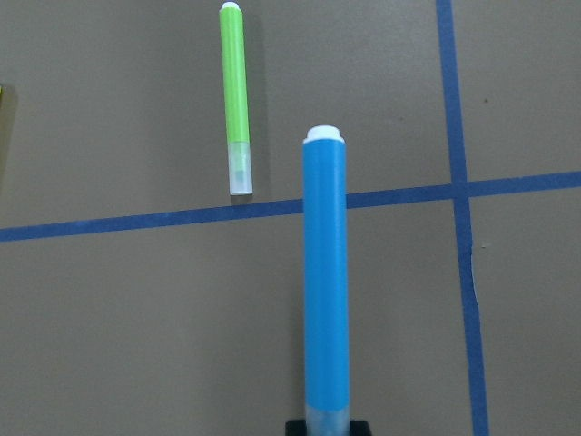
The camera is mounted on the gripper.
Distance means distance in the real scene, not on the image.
**What is the direct line distance between the spot at <55, 15> and the spot at <29, 113>?**
3.0 inches

**The spot at <358, 324> closer than 20 inches to the lens? Write 1 for yes and 0 for no.**
1

**How far does the camera sit from the spot at <124, 46>?**
12.2 inches

**Say how far the spot at <211, 90> is from the spot at <358, 324>.**
7.6 inches

**camera to the spot at <55, 15> distance pls**
12.5 inches

